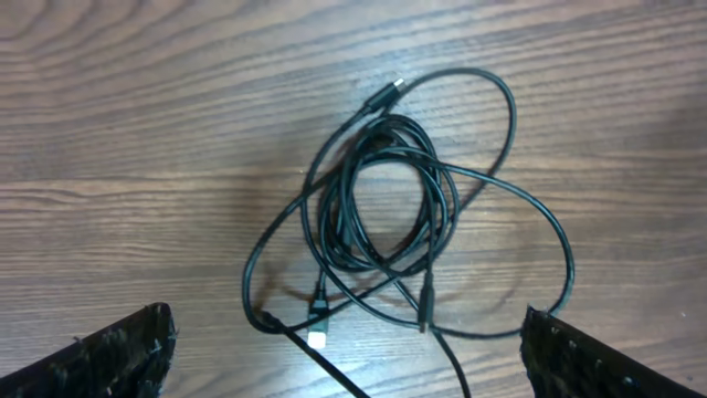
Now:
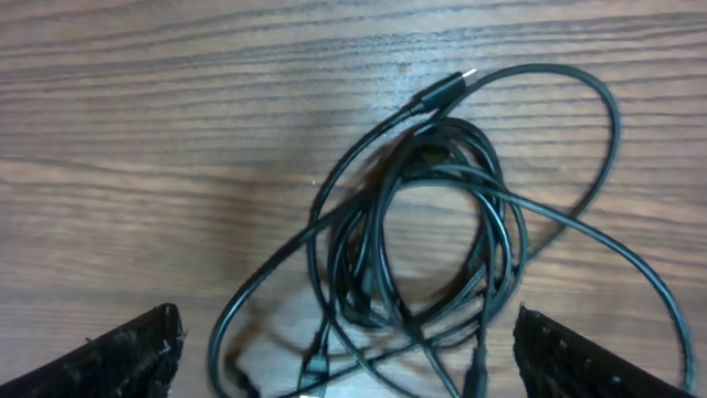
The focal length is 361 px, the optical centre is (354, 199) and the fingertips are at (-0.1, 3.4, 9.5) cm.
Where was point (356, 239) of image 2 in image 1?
[336, 209]
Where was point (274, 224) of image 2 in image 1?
[276, 205]
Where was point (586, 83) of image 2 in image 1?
[486, 78]
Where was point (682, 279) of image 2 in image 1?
[579, 212]
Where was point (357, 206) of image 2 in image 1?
[333, 184]
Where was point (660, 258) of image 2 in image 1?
[561, 198]
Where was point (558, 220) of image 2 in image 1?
[480, 179]
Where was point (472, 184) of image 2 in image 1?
[413, 159]
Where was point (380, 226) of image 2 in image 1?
[350, 197]
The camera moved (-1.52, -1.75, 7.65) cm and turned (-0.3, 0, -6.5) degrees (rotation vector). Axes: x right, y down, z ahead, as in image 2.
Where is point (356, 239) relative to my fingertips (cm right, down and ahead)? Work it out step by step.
In image 1: (336, 209)
Lens distortion: small
Without the rotation = (336, 209) rotated by (0.3, 0, 6.5) degrees = (335, 205)
Disparity in y = 205 − 239 = -34 px
Pixels from centre = 205 − 199 = 6 px
Depth = (focal length × move down − pixels from centre × move ahead) ÷ disparity = (361 × (-1.75) − 6 × 7.65) ÷ (-34) = (-631.75 − 45.9) ÷ (-34) = -677.65 ÷ (-34) = 19.9 cm
Right of the camera = (x − centre x) × depth ÷ focal length = (356 − 354) × 19.9 ÷ 361 = 0.1 cm
Down from the camera = (y − centre y) × depth ÷ focal length = (239 − 199) × 19.9 ÷ 361 = 2.2 cm
From the fingertips = (right, down, depth) − fingertips = (0.1, 2.2, 19.9) − (-0.1, 3.4, 9.5) = (0.2, -1.2, 10.4) cm
Between the fingers? no
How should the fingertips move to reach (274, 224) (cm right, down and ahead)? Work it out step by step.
In image 1: (276, 205)
Lens distortion: small
Without the rotation = (276, 205) rotated by (0.3, 0, 6.5) degrees = (276, 194)
Disparity in y = 194 − 224 = -30 px
Pixels from centre = 194 − 199 = -5 px
Depth = (focal length × move down − pixels from centre × move ahead) ÷ disparity = (361 × (-1.75) − (-5) × 7.65) ÷ (-30) = (-631.75 − (-38.25)) ÷ (-30) = -593.5 ÷ (-30) = 19.8 cm
Right of the camera = (x − centre x) × depth ÷ focal length = (274 − 354) × 19.8 ÷ 361 = -4.4 cm
Down from the camera = (y − centre y) × depth ÷ focal length = (224 − 199) × 19.8 ÷ 361 = 1.4 cm
From the fingertips = (right, down, depth) − fingertips = (-4.4, 1.4, 19.8) − (-0.1, 3.4, 9.5) = (-4.3, -2.0, 10.3) cm
Between the fingers? no
